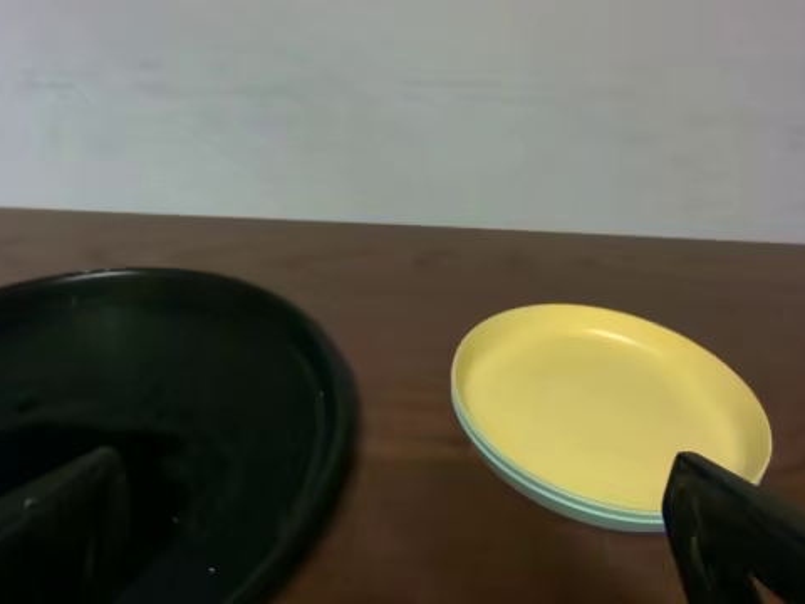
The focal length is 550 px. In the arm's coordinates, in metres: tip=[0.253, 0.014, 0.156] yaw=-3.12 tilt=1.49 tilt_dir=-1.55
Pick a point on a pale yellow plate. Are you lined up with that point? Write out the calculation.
Pale yellow plate: at (592, 395)
Where the gripper would land if it went straight down: below the picture
Error right in the picture ≈ 0.133 m
Error up in the picture ≈ 0.221 m
Picture right, in the arm's axes = (cos(yaw), sin(yaw)) = (cos(-3.12), sin(-3.12)) = (-1.000, -0.022)
Picture up, in the arm's axes = (-sin(yaw), cos(yaw)) = (0.022, -1.000)
Move = error right * picture right + error up * picture up = 0.133 * (-1.000, -0.022) + 0.221 * (0.022, -1.000) = (-0.128, -0.224) m
Target = tip + move = (0.253, 0.014) + (-0.128, -0.224) = (0.125, -0.210) m
Distance to move = sqrt((-0.128)^2 + (-0.224)^2) = 0.258 m
Lined up (within 0.02 m)? 0.258 >= 0.02, so no
